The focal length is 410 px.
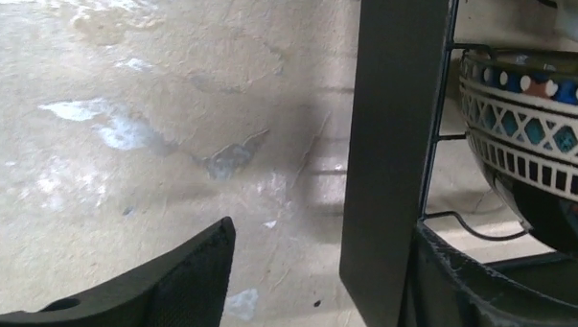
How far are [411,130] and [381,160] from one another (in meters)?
0.02

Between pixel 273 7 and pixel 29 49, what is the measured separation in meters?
0.08

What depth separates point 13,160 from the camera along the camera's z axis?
0.15 meters

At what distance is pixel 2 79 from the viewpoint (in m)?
0.14

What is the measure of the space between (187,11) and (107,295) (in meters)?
0.10

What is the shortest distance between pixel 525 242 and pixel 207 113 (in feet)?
0.62

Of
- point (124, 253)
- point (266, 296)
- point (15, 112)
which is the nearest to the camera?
point (15, 112)

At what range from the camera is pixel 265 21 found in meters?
0.15

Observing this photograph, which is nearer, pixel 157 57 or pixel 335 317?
pixel 157 57

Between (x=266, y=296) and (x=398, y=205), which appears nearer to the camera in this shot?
(x=398, y=205)

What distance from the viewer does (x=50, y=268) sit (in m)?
0.17

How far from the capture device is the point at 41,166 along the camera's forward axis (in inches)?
5.93

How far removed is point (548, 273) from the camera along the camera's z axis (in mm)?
175

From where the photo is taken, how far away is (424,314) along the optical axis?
0.11 metres

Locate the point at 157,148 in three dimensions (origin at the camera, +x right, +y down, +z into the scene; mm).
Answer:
(-47, -6, 157)

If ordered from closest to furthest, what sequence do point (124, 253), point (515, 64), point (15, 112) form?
point (515, 64)
point (15, 112)
point (124, 253)

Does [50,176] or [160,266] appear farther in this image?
[50,176]

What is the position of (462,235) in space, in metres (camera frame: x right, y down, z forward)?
(0.092, 0.038, 0.209)

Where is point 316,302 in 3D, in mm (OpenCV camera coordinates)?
(14, 67, 201)

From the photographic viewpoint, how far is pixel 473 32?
0.552 feet

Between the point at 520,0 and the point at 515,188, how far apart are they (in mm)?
102

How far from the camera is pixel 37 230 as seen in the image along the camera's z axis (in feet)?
0.52
